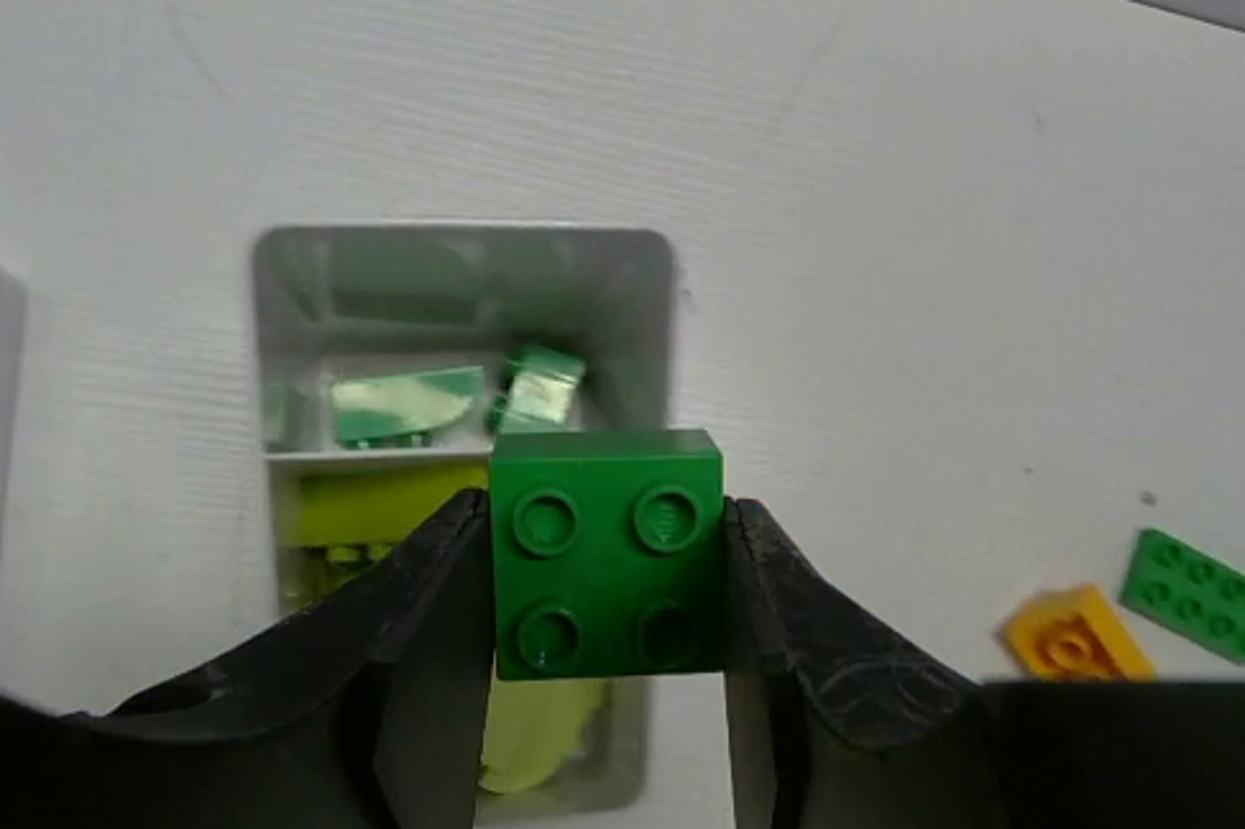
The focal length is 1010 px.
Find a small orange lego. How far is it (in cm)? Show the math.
Location: (1067, 638)
Edges: (1003, 631), (1126, 631)
Size in pixels = 1126 - 1003 = 123 px
True size ~ 4.2 cm
Depth = focal length * true size / size in pixels = 1010 * 4.2 / 123 = 34.5 cm
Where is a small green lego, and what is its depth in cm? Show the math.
Location: (1187, 589)
Edges: (1181, 632), (1218, 562)
Size in pixels = sqrt((1218 - 1181)**2 + (632 - 562)**2) = 79 px
True size ~ 3.1 cm
Depth = focal length * true size / size in pixels = 1010 * 3.1 / 79 = 39.6 cm
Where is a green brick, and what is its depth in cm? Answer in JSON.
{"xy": [607, 518], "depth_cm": 13.6}
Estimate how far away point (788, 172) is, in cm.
38.8
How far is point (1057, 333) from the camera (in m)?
0.405
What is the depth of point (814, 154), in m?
0.391
